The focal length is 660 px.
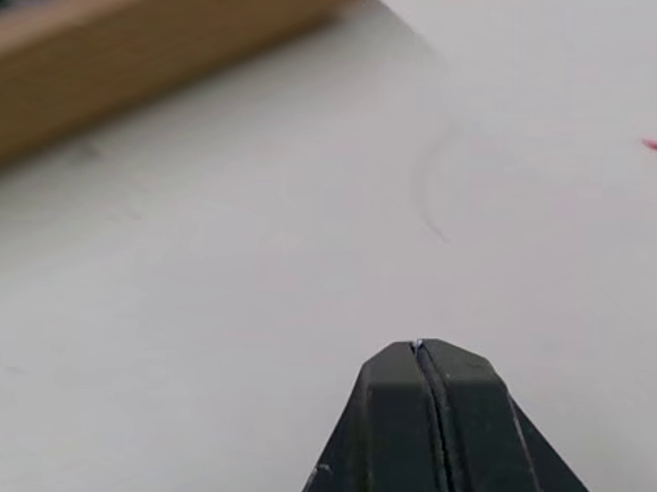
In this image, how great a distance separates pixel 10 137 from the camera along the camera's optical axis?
133 millimetres

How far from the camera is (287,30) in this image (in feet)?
0.498

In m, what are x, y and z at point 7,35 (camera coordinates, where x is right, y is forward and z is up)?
(-0.058, 0.123, 0.038)

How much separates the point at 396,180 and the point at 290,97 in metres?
0.031

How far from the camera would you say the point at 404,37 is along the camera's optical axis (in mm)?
150

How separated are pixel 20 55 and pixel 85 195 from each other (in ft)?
0.089

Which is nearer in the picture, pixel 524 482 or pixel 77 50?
pixel 524 482

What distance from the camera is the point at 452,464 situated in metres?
0.064

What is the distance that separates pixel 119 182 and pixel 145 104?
0.021m

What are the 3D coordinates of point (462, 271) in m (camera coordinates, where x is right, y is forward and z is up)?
(0.024, 0.116, -0.005)

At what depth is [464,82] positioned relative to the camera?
5.60 inches

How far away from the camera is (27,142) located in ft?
0.445

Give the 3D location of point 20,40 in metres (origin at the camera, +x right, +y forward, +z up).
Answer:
(-0.055, 0.123, 0.037)

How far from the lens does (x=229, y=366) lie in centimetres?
10.5

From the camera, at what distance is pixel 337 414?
97mm

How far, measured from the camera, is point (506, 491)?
2.38 inches

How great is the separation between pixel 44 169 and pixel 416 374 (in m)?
0.095

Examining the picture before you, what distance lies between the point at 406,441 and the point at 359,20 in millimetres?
112

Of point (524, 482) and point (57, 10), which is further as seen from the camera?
point (57, 10)

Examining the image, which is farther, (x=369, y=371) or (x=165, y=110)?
(x=165, y=110)

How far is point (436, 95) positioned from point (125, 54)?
0.207ft
